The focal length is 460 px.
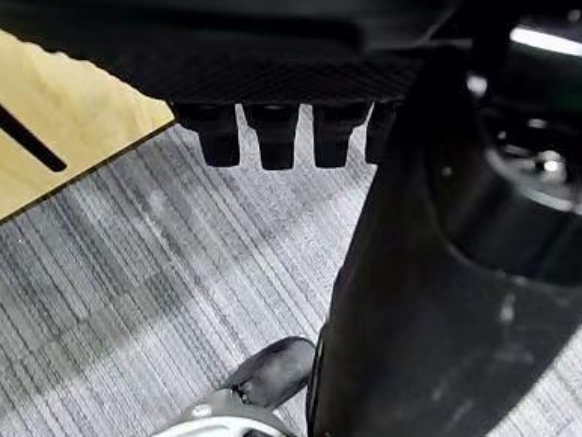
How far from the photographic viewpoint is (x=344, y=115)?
0.122 metres

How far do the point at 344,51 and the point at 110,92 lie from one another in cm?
46.2

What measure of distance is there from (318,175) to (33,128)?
0.354 meters

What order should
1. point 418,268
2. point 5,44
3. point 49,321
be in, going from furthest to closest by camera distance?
point 49,321 → point 5,44 → point 418,268

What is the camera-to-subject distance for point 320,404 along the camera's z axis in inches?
3.44

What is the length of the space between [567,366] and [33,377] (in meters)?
0.700

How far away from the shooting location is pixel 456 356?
5.9cm

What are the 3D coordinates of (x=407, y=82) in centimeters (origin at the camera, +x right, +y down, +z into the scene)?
(1.7, -2.0, 6.6)

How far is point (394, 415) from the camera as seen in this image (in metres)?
0.071

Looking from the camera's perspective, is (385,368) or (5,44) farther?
(5,44)

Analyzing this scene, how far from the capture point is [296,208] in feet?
2.121

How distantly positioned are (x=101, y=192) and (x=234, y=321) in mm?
253

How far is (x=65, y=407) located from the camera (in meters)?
0.573

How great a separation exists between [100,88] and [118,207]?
0.217 meters

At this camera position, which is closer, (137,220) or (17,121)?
(17,121)

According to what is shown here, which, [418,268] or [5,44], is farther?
[5,44]

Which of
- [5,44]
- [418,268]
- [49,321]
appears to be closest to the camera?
[418,268]

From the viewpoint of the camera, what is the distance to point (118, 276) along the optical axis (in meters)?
0.614

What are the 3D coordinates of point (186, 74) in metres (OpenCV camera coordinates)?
(-0.016, -0.022, 0.073)

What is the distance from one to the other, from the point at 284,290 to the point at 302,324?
0.171 ft

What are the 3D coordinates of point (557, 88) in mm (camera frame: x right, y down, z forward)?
(28, -14, 48)

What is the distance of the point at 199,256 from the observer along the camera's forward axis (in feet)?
2.048

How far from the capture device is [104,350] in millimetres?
591
